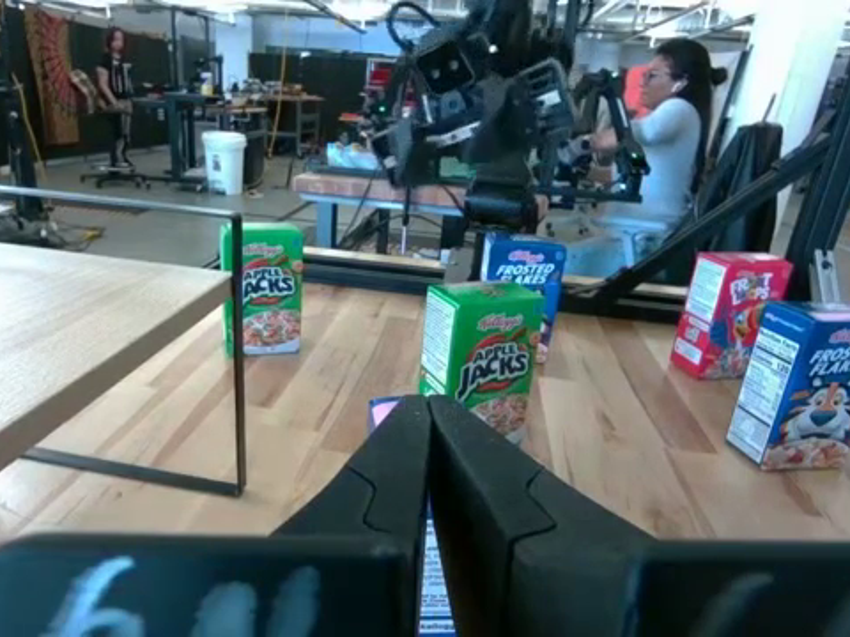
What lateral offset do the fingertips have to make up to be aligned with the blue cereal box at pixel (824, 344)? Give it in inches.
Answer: 11.6 in right.
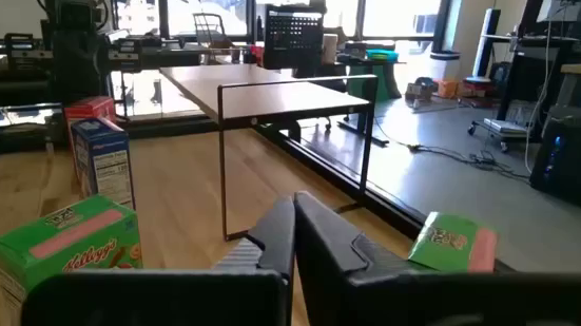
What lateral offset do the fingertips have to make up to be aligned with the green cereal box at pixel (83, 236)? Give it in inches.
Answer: 4.6 in left.
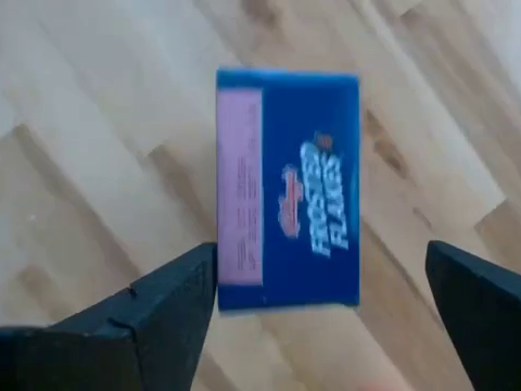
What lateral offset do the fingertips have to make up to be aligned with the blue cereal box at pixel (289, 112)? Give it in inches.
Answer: 0.5 in left.
